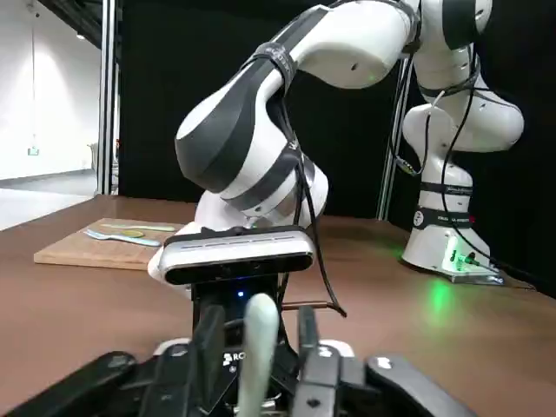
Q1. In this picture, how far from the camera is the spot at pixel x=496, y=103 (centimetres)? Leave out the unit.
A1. 66.7

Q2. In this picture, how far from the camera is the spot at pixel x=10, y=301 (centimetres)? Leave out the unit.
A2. 43.9

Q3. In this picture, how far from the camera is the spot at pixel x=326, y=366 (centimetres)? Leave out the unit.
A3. 9.9

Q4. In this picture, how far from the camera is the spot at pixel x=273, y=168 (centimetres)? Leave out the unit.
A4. 32.6

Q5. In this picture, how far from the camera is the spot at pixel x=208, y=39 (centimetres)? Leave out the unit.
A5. 125.2

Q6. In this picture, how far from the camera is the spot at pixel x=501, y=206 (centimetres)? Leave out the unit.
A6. 83.4

